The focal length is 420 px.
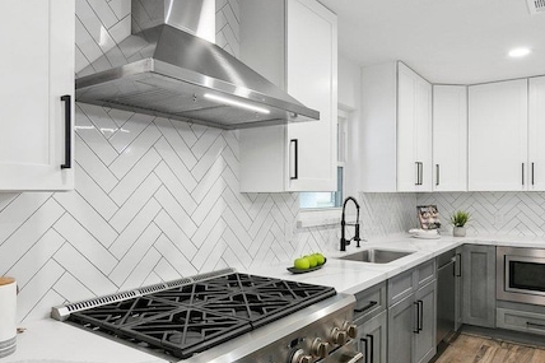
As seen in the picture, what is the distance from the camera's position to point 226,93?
153cm

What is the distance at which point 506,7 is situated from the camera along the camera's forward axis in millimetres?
2508

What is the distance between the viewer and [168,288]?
6.21 feet

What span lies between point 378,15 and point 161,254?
196 centimetres

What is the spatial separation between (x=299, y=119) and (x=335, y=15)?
95 cm

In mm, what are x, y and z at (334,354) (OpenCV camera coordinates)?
(259, 723, 1735)

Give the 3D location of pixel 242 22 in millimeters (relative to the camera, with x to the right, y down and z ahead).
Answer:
(-163, -888, 2403)

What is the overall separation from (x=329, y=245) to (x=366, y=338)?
42.7 inches

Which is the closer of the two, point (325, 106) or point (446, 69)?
point (325, 106)

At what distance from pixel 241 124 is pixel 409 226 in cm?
310

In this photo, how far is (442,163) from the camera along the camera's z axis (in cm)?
426

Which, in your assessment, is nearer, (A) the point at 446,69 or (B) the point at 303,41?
(B) the point at 303,41

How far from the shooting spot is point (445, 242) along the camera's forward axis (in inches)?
149

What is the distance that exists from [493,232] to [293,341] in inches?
148

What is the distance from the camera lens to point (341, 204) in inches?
139

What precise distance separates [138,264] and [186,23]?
3.44ft

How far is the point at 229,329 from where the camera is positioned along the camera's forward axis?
4.41 ft

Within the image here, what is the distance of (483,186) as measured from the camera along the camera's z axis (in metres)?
4.25

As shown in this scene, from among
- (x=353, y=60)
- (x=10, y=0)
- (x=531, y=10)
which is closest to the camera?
(x=10, y=0)

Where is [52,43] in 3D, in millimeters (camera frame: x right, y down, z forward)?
(-618, -387, 1233)

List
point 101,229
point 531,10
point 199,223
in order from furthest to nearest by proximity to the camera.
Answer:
point 531,10 > point 199,223 > point 101,229

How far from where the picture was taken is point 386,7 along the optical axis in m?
2.55

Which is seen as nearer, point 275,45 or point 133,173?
point 133,173
